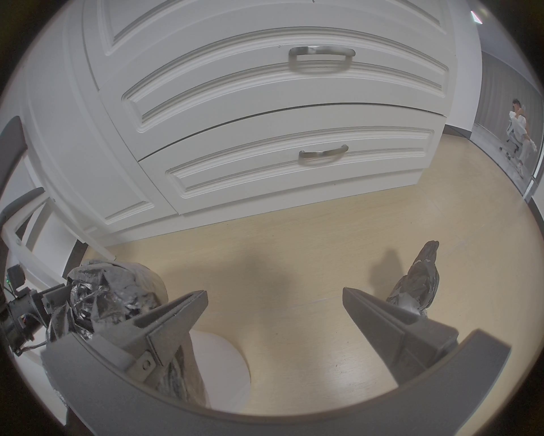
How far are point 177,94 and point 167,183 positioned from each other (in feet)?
0.650

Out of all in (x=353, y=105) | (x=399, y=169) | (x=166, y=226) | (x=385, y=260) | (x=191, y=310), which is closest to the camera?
(x=191, y=310)

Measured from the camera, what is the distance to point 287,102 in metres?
0.208

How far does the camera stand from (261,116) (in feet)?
0.733

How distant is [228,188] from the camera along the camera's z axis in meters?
0.334

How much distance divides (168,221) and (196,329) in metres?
0.324

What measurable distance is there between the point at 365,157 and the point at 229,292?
17.66 inches

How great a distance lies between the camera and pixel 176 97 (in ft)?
0.565

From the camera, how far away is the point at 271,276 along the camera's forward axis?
31.1 cm

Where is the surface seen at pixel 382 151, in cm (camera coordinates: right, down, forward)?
(27.2, -16.4, 28.8)

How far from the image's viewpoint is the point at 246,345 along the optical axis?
0.228 m

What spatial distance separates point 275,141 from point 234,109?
0.317 feet

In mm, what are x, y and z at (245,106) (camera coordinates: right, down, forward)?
(-44, -187, 207)

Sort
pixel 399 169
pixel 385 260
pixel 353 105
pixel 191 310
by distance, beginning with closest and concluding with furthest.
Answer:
pixel 191 310 → pixel 353 105 → pixel 385 260 → pixel 399 169

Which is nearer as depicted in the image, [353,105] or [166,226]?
[353,105]

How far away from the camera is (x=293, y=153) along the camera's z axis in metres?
0.286

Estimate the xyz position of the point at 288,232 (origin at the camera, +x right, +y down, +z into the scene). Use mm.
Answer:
(42, 35, 377)

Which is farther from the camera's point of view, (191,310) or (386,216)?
(386,216)

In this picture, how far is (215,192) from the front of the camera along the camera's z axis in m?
0.337

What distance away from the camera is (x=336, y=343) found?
0.665 feet

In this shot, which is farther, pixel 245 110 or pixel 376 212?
pixel 376 212

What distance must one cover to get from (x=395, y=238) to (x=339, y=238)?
14.9 cm

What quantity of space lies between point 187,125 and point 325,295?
414 millimetres
